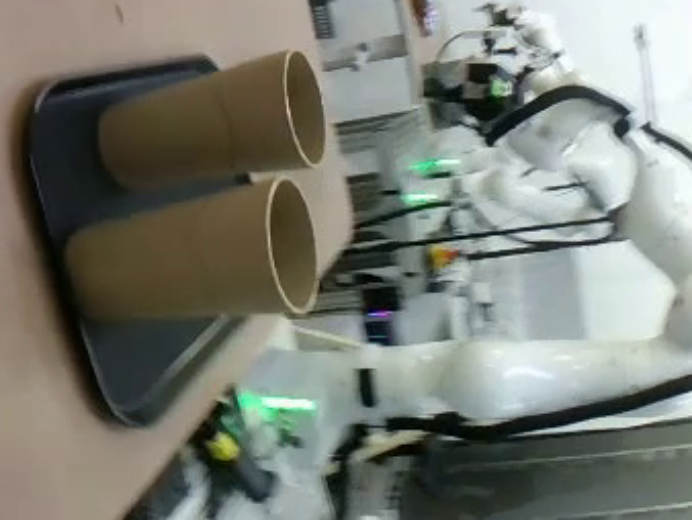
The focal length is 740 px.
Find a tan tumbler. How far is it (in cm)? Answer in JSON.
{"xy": [230, 250], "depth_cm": 42.2}
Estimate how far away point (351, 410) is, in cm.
103.5
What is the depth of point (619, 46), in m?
3.667
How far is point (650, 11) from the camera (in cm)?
355.3
